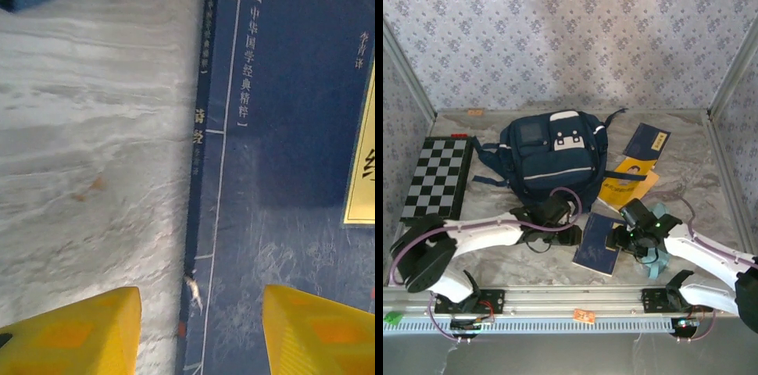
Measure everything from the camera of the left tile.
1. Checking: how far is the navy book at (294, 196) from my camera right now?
It's about 14.0 cm away.
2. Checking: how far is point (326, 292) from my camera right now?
It's about 16.0 cm away.
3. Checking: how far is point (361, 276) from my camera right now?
It's about 16.6 cm away.
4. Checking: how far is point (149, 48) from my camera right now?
It's about 10.9 cm away.
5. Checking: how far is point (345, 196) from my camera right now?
It's about 15.2 cm away.
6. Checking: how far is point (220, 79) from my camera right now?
It's about 11.5 cm away.
